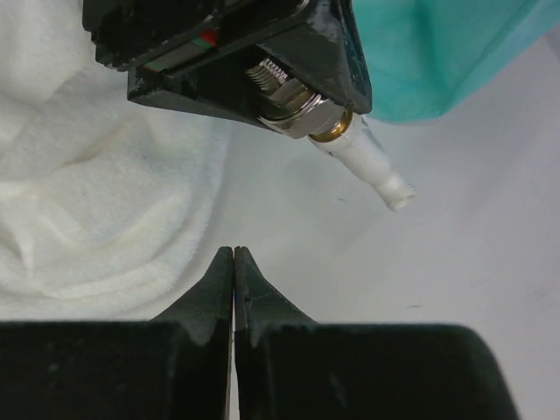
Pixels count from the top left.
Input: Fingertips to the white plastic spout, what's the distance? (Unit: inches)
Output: Close to 3 inches.
